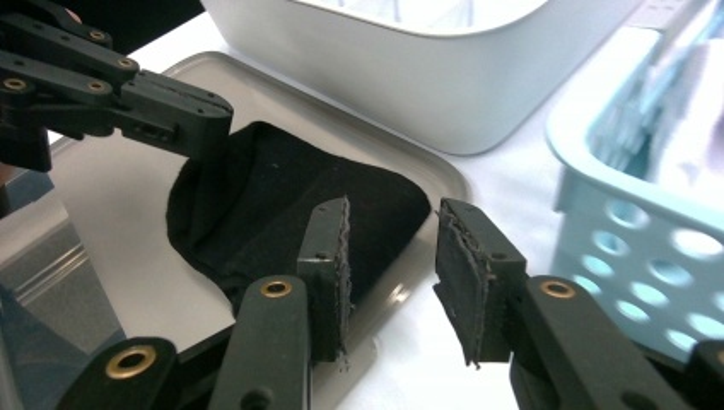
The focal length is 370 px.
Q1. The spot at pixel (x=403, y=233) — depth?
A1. 16 cm

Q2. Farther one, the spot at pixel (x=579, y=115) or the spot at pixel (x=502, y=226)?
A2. the spot at pixel (x=502, y=226)

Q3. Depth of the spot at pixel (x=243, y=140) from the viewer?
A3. 20 cm

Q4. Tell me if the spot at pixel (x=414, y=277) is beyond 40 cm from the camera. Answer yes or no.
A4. no

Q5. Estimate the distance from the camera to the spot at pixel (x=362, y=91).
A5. 22 cm

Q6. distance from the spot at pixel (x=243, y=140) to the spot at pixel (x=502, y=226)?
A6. 14 cm

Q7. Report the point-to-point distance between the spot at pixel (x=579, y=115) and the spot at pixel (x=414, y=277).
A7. 10 cm

